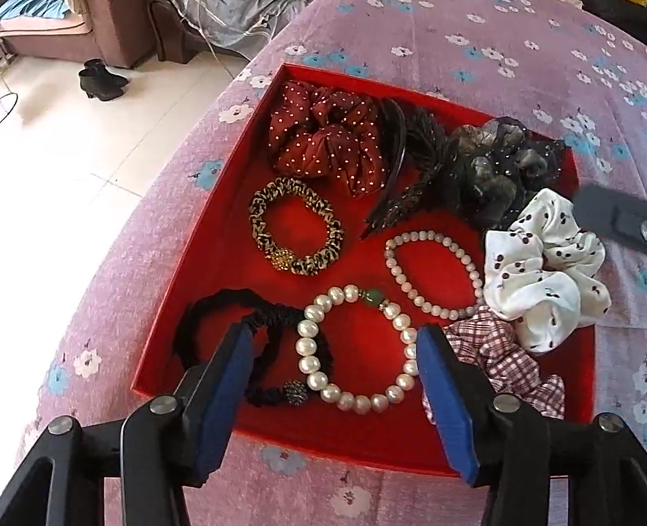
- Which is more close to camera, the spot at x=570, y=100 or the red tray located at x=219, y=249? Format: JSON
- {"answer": "red tray located at x=219, y=249"}
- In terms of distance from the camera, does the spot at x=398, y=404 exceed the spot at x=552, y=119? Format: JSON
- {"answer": false}
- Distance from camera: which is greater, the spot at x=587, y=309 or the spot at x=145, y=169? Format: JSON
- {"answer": "spot at x=145, y=169"}
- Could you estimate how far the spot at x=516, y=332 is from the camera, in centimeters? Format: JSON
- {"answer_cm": 17.8}
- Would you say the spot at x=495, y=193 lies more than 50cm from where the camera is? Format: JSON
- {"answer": false}
